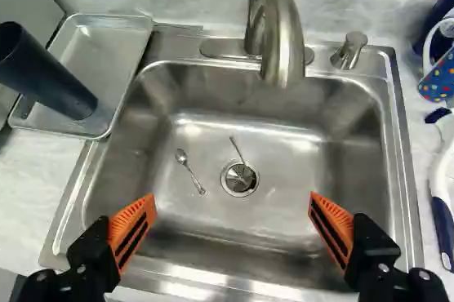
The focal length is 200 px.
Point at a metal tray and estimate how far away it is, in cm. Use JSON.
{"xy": [100, 47], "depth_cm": 48.1}
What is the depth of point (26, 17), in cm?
39.2
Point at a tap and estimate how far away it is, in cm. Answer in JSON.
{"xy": [274, 30], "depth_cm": 21.1}
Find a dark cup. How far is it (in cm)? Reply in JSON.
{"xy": [25, 64], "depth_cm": 27.4}
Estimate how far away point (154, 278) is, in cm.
32.1
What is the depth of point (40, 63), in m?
0.293
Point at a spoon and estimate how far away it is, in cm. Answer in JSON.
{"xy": [180, 155], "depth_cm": 55.7}
